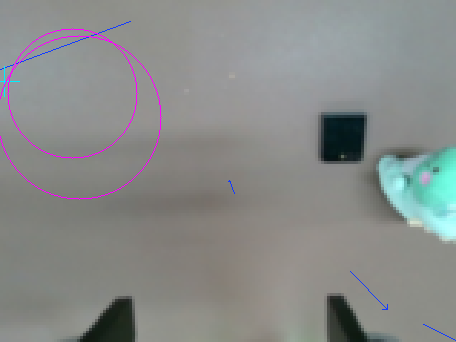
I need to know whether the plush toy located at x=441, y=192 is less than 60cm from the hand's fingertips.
Yes
